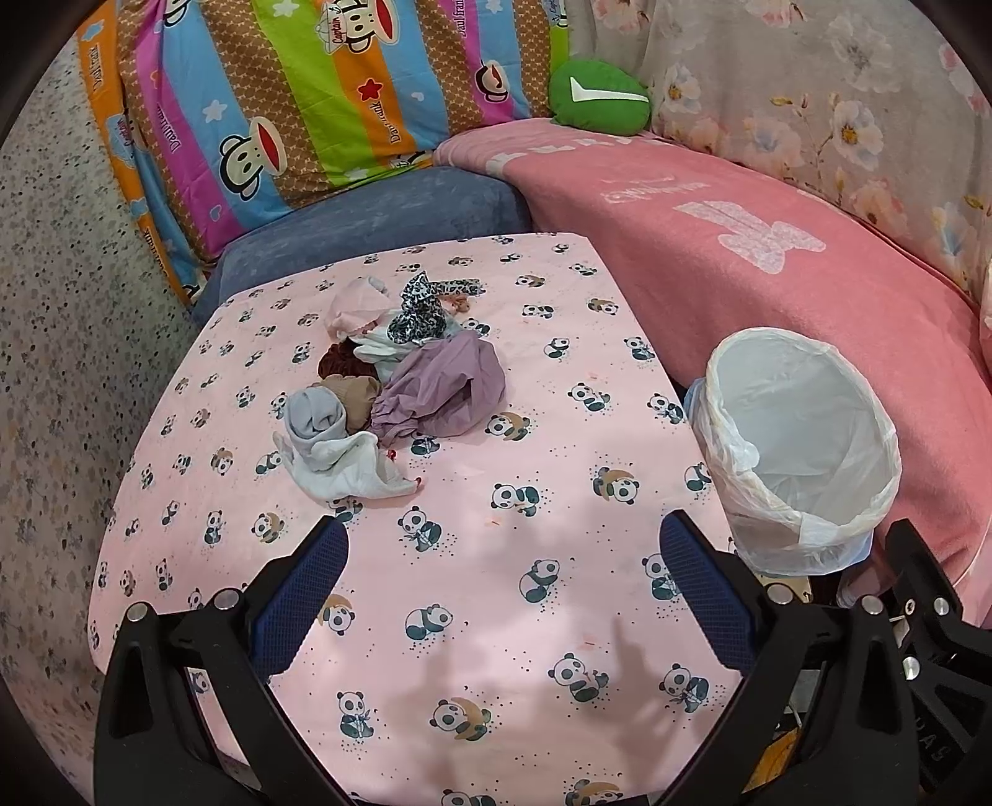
how wide would u say the purple cloth at x=449, y=384 is
(in centimeters) Just the number.
7.4
How long is the purple cloth at x=449, y=384, in centimeters? Just the number.
11.3
Quick one: the panda-print cloth at x=508, y=642 or the blue-grey seat, which is farther out from the camera?
blue-grey seat
At what distance from the camera does the purple cloth at x=449, y=384 appear, in centimeters? Just the number.
26.9
